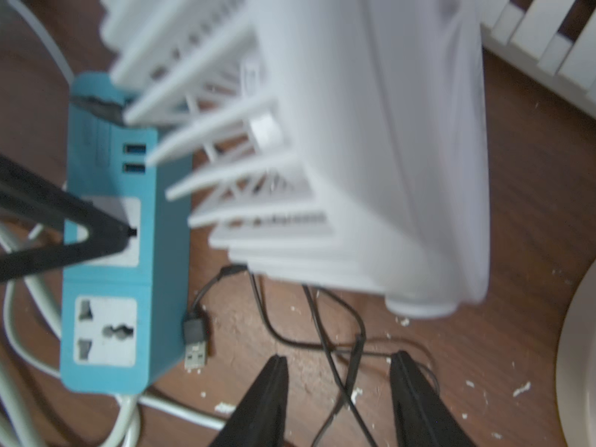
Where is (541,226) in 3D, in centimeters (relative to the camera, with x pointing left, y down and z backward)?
(-14.9, 0.2, -13.8)

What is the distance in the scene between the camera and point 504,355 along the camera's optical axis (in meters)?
0.141

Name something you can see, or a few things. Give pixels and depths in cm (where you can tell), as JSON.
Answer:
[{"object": "small white desk fan", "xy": [348, 155]}, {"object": "strip", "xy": [117, 271], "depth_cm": 14.4}, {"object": "loose USB plug", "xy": [196, 336], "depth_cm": 16.7}]

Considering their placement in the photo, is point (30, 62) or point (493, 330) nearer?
point (493, 330)

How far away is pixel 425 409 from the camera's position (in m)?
0.062

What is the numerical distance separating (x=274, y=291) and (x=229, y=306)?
3.1 cm

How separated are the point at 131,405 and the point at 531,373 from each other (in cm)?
24.9

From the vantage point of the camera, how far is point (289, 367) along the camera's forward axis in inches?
6.40

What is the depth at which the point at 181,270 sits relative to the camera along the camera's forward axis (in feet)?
0.545

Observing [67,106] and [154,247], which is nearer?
[154,247]

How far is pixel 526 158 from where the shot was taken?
0.455 feet

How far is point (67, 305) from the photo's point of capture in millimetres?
147

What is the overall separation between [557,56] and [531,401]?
18.9cm

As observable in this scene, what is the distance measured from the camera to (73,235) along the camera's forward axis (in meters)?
0.134

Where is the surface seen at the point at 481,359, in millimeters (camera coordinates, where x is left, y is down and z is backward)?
(-114, 79, -144)

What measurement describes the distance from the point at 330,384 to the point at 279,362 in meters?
0.093

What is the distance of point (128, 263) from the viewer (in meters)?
0.143
